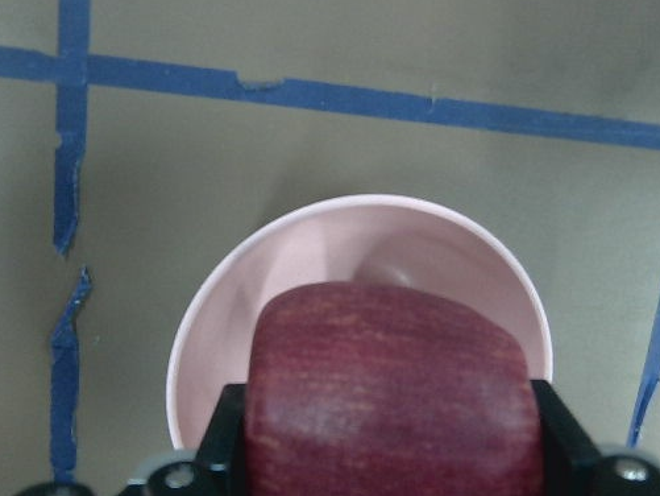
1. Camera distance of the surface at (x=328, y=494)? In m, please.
Around 0.119 m
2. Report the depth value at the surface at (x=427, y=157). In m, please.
Around 0.230 m
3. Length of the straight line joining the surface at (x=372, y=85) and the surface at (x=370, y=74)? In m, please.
Around 0.004 m
